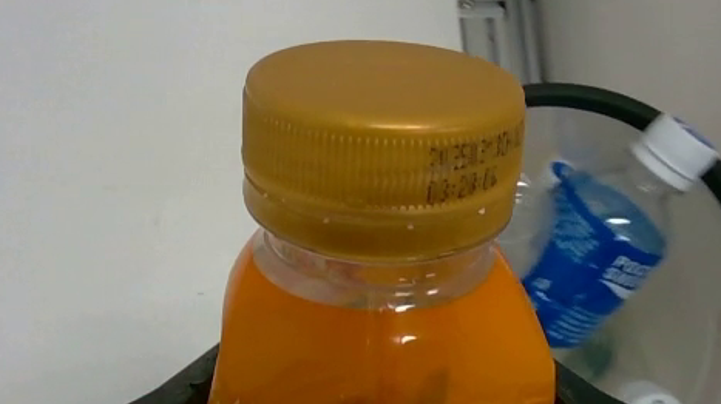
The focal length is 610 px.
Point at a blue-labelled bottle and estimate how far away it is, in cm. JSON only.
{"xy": [609, 235], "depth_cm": 27.1}
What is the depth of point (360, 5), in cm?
54.9
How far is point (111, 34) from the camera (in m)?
0.521
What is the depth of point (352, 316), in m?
0.090
